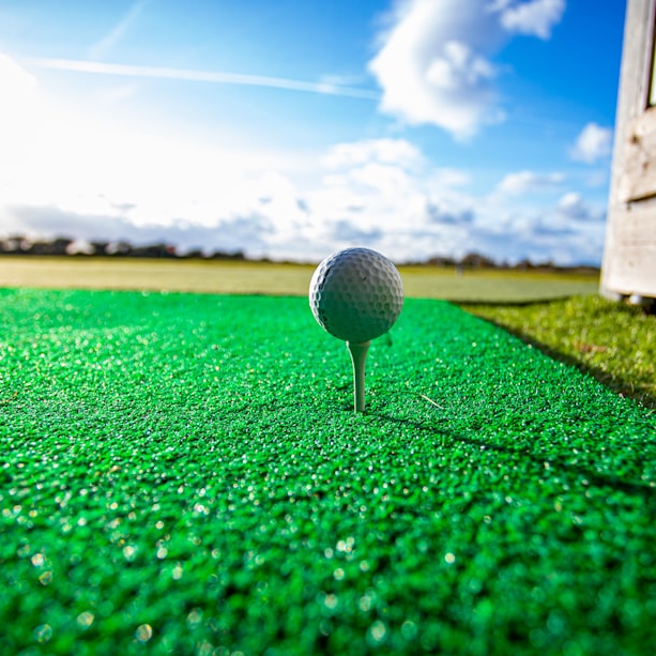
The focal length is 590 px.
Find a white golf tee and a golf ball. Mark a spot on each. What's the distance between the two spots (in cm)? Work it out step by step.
White golf tee: at (359, 372), depth ≈ 27.2 cm
Golf ball: at (355, 294), depth ≈ 26.1 cm
Offset in the image plane ≈ 3.5 cm
Depth offset = 27.2 − 26.1 = 1.1 cm
Total distance = √(offset in the image plane² + depth offset²) = √(3.5² + 1.1²) = 3.7 cm
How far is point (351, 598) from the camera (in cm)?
15.8
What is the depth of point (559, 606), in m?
0.155
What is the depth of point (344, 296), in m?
0.261
